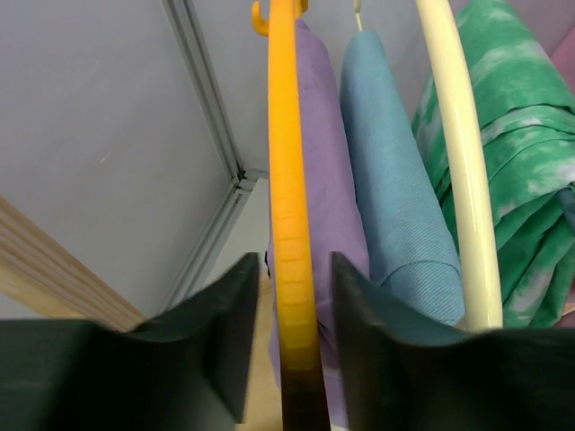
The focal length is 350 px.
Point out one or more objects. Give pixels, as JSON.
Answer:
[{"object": "lilac cloth trousers", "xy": [328, 162]}]

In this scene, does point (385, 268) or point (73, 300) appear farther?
point (73, 300)

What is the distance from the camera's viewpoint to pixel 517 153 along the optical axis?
200 mm

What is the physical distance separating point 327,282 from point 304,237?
0.148ft

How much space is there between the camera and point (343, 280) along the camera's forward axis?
0.373 ft

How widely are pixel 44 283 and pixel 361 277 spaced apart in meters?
0.200

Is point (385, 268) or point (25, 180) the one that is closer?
point (385, 268)

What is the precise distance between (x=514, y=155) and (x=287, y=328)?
7.01 inches

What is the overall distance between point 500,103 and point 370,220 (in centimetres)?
11.1

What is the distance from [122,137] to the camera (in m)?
0.481

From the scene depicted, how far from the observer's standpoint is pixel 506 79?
0.224 m

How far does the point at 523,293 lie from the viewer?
253 mm

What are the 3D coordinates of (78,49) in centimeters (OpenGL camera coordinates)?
(-24.3, 18.9, -39.5)

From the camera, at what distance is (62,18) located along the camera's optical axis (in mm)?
370

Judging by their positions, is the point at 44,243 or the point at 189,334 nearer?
the point at 189,334

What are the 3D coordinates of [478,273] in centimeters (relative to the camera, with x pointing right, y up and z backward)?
(5.9, -1.8, -11.1)

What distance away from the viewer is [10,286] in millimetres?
196

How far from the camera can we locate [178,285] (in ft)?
2.113
